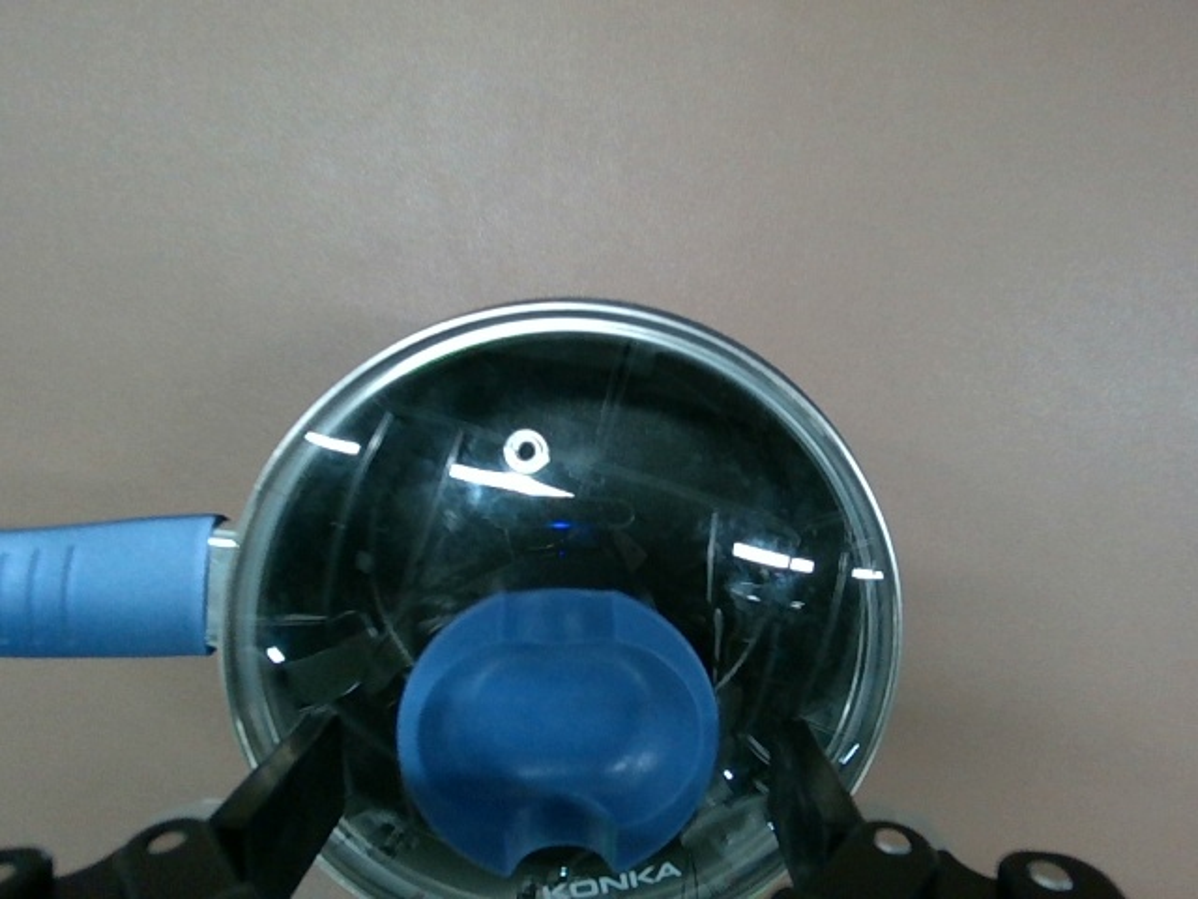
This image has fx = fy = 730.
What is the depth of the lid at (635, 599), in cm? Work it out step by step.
Real span ≈ 16.4 cm
Edges: (229, 599), (897, 599)
Span in pixels = 897 - 229 = 668 px
Depth = focal length * real span / span in pixels = 730 * 16.4 / 668 = 17.9 cm
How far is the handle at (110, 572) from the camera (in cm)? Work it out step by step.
Real span ≈ 3.2 cm
Edges: (110, 523), (110, 656)
Span in pixels = 656 - 523 = 133 px
Depth = focal length * real span / span in pixels = 730 * 3.2 / 133 = 17.6 cm
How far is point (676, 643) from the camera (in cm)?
13.8
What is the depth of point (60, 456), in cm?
25.8
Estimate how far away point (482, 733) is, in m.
0.13
